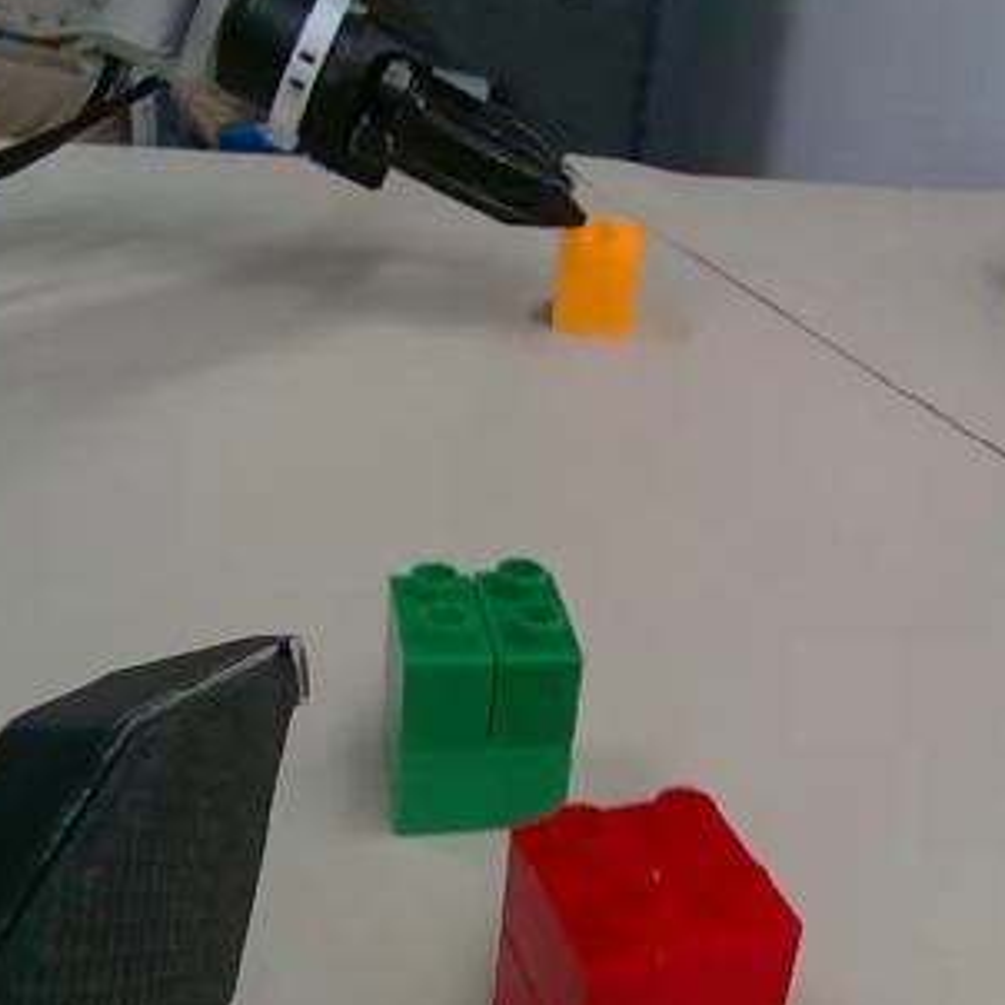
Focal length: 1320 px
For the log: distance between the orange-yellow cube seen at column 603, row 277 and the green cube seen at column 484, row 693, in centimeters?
30 centimeters
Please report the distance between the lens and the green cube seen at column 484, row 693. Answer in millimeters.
224 millimeters
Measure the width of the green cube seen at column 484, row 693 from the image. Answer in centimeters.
3 centimeters
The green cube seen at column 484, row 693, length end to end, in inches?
2 inches
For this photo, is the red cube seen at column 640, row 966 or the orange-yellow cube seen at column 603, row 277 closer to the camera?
the red cube
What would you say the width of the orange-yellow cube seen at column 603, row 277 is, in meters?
0.03 meters
